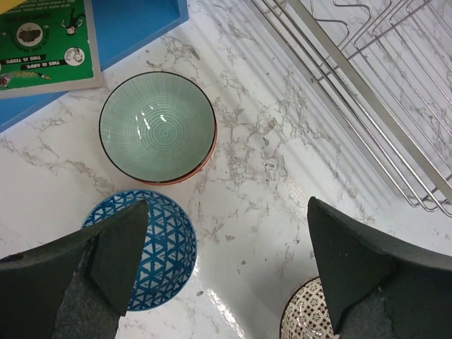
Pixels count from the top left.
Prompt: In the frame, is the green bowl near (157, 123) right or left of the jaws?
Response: Left

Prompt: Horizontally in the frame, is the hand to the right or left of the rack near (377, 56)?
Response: Left

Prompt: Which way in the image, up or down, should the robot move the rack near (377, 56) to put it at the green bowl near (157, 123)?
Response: Down

